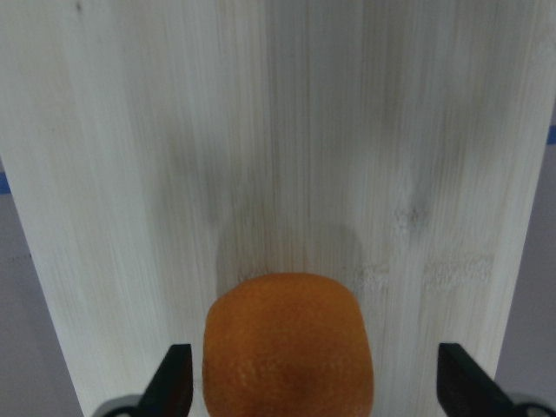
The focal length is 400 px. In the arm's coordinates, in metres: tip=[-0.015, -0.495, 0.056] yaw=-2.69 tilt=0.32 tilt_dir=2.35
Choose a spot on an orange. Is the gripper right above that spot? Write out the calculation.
Orange: pixel (287, 354)
Spot straight below the gripper: (311, 354)
Offset right in the picture ≈ -0.012 m
Offset up in the picture ≈ 0.015 m
Picture right, in the arm's axes = (cos(yaw), sin(yaw)) = (cos(-2.69), sin(-2.69)) = (-0.900, -0.436)
Picture up, in the arm's axes = (-sin(yaw), cos(yaw)) = (0.436, -0.900)
Move = offset right × picture right + offset up × picture up = -0.012 × (-0.900, -0.436) + 0.015 × (0.436, -0.900) = (0.017, -0.008) m
New position = tip + move = (-0.015, -0.495) + (0.017, -0.008) = (0.002, -0.503) m
Distance to move = √(0.017² + (-0.008)²) = 0.019 m
Lined up (within 0.02 m)? 0.019 < 0.02, so yes
